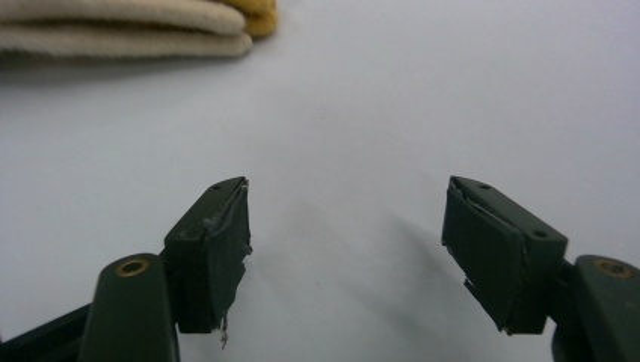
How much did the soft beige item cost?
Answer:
I can't tell its price from here.
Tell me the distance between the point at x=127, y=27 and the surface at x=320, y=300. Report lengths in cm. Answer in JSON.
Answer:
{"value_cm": 15.6}
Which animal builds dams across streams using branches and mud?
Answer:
Beavers build dams from branches and mud.
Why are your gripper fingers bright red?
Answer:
They aren't red; my gripper fingers are dark, close to black.
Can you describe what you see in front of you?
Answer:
My two gripper fingers are spread apart over a plain, pale surface, with nothing between them. Something soft and layered, like folded fabric, is partly in view at the top left.
